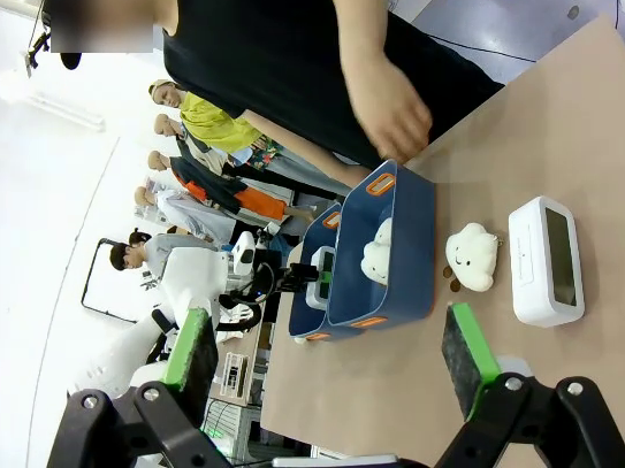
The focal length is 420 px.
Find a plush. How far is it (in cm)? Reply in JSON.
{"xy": [471, 250], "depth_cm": 55.2}
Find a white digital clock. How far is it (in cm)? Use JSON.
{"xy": [542, 238], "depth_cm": 41.2}
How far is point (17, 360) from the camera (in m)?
3.22
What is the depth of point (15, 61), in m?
3.94
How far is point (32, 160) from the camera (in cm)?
425.0
